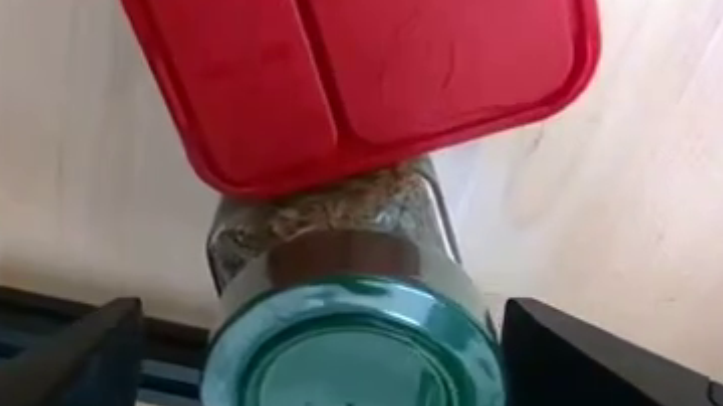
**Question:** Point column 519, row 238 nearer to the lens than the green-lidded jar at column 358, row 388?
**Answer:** No

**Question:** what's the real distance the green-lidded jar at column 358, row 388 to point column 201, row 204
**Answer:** 11.7 centimetres

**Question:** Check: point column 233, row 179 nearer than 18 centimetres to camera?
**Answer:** Yes

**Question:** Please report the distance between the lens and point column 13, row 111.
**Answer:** 17.7 centimetres

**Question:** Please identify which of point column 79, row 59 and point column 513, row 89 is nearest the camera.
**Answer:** Point column 513, row 89

